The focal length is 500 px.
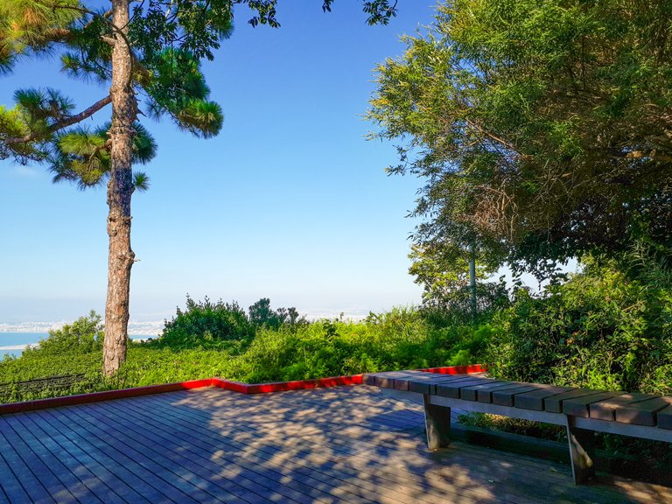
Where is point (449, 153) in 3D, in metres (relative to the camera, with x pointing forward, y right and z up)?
(12.35, 2.81, 2.44)

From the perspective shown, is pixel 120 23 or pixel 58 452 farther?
pixel 120 23

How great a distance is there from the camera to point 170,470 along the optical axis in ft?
13.1

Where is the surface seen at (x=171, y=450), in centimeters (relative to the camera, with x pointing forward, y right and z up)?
(458, -152, -183)

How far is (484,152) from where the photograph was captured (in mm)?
11180

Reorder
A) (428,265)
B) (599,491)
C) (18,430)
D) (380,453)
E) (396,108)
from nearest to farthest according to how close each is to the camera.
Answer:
(599,491), (380,453), (18,430), (396,108), (428,265)

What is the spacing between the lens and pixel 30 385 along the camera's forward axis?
345 inches

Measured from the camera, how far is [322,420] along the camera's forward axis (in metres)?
5.69

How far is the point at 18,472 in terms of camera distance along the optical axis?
13.2ft

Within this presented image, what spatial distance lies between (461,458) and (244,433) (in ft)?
7.30

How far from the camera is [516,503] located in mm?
3168

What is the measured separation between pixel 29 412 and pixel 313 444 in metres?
4.35

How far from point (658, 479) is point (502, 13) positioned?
24.5 ft

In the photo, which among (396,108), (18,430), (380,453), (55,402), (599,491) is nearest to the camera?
(599,491)

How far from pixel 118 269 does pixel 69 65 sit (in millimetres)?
8186

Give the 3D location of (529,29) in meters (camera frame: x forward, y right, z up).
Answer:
(7.76, 3.02, 3.47)

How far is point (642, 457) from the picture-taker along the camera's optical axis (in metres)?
3.91

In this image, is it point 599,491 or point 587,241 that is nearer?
point 599,491

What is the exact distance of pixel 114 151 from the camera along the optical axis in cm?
1079

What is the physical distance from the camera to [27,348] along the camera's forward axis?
16.7 meters

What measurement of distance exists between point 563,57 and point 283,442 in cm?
690

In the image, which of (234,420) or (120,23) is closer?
(234,420)

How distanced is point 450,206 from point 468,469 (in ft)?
36.0
